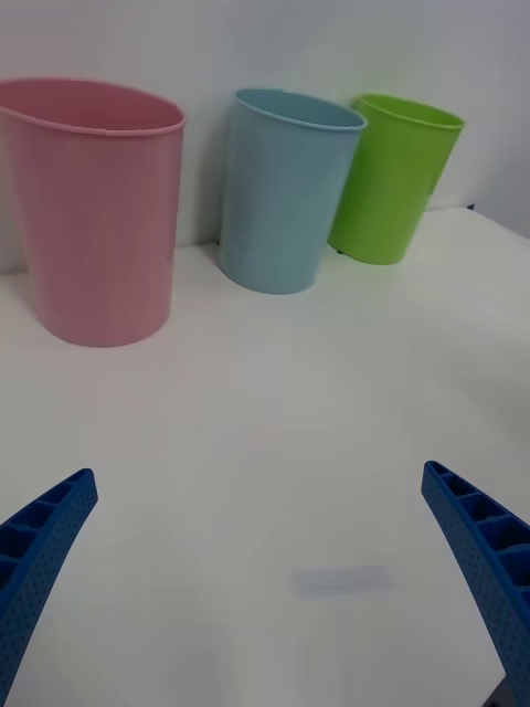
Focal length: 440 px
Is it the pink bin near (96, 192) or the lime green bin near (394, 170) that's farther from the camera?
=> lime green bin
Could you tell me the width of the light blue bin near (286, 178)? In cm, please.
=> 14.3
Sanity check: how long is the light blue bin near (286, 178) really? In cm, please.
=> 26.7
